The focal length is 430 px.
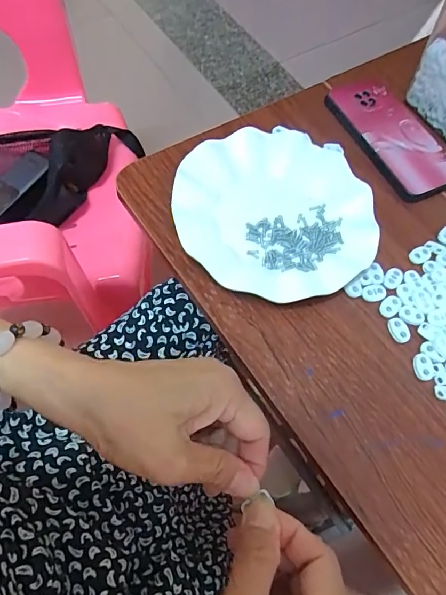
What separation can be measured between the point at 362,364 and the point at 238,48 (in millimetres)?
1363

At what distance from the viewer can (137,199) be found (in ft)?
1.35

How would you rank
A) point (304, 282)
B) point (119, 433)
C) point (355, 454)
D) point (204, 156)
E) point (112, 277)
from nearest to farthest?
point (119, 433) < point (355, 454) < point (304, 282) < point (204, 156) < point (112, 277)

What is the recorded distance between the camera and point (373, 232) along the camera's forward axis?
392mm

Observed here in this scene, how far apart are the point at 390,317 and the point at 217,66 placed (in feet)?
4.02

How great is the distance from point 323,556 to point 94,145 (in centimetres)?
64.7

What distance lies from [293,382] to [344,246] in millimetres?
136

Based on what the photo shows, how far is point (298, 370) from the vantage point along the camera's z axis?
35.7 cm

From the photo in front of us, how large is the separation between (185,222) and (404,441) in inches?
10.23

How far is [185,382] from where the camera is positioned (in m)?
0.23

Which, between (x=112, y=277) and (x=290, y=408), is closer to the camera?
(x=290, y=408)

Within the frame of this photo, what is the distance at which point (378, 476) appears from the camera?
1.081ft

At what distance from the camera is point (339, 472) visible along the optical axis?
0.33 metres

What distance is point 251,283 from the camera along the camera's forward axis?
365mm

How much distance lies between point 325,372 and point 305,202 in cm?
16.8

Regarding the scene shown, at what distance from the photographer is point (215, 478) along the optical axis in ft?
0.78

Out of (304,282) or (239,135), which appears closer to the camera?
(304,282)

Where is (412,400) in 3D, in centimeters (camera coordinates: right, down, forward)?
(15.7, 8.6, 35.3)

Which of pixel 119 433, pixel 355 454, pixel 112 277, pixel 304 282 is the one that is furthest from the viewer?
pixel 112 277

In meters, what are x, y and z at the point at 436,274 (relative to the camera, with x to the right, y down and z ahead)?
(0.199, -0.021, 0.397)

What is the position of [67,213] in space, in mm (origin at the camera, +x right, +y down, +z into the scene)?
(-232, -126, 637)

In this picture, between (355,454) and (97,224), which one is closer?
(355,454)

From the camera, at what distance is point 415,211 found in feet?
1.48
